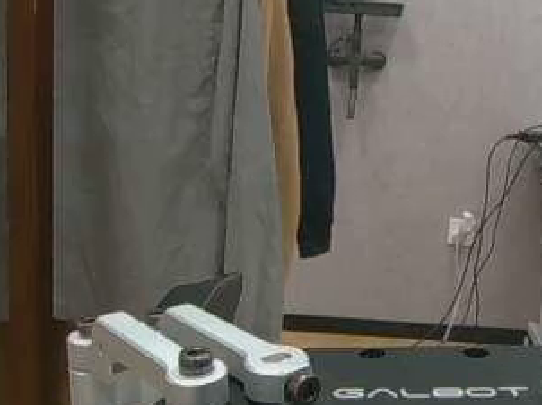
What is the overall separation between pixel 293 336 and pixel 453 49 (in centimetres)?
108.3

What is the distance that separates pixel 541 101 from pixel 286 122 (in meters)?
1.50

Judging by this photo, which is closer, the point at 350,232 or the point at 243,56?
the point at 243,56

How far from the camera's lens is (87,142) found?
2.973ft

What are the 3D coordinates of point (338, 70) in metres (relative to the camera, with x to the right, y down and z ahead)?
(0.217, -0.423, 2.246)

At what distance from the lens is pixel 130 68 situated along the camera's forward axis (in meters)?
0.83

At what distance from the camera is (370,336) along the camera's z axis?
243.1cm

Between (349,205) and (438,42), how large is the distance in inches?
24.07

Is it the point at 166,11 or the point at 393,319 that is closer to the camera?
the point at 166,11

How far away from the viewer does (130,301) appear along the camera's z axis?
85.4 centimetres

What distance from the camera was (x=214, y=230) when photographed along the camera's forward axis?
81.0 centimetres

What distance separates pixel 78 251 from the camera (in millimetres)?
931

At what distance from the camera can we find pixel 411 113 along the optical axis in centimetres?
226.8

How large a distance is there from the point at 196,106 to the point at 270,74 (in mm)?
146

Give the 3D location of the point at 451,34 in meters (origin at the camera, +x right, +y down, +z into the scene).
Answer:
(0.578, -0.538, 2.191)

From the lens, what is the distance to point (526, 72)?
218.3 centimetres

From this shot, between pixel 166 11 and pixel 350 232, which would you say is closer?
pixel 166 11

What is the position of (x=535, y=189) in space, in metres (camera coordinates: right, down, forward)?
(0.870, -0.040, 2.252)

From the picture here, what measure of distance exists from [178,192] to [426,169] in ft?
5.26

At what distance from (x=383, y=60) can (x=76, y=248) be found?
149.8 cm

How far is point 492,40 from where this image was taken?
217.6cm
